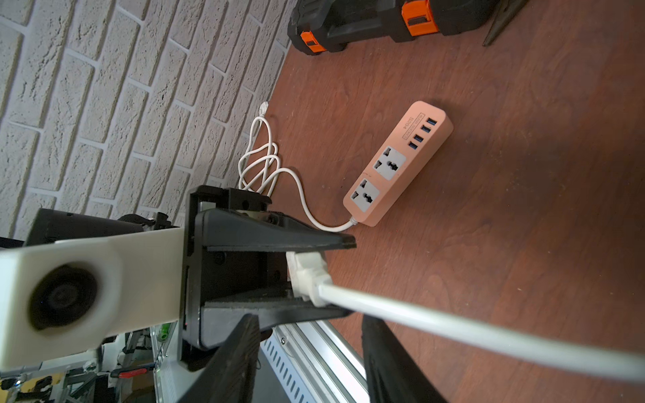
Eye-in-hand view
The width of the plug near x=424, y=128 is 0.055 m.
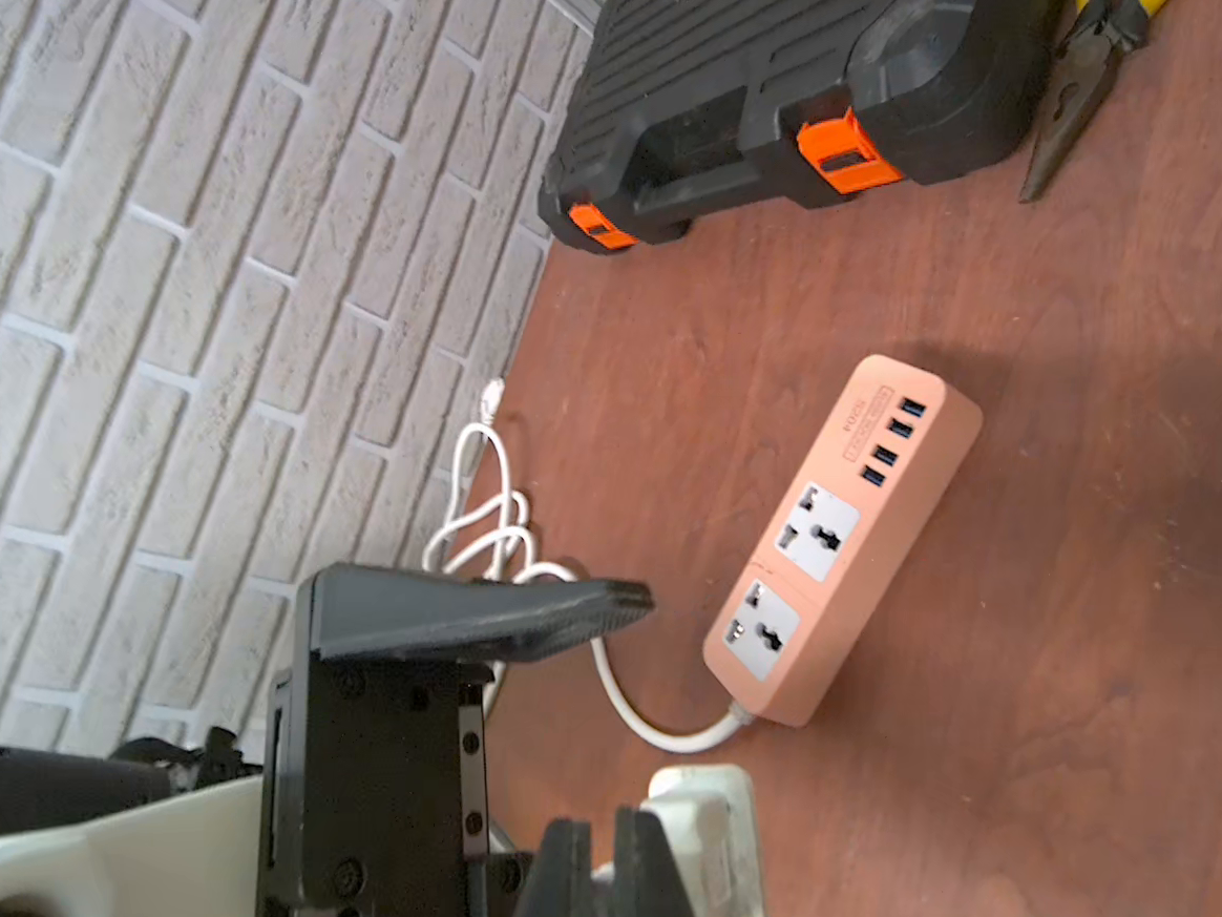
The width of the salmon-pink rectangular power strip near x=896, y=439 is 0.057 m.
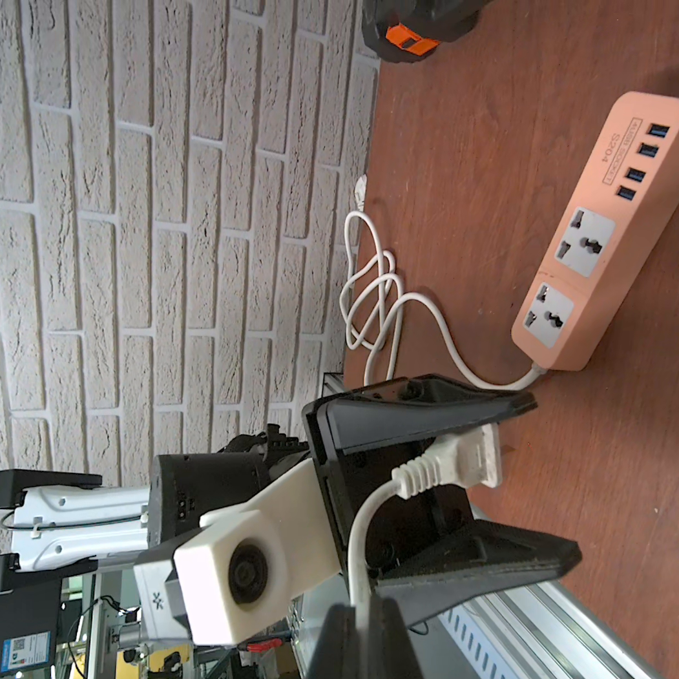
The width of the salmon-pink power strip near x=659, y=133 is 0.056 m.
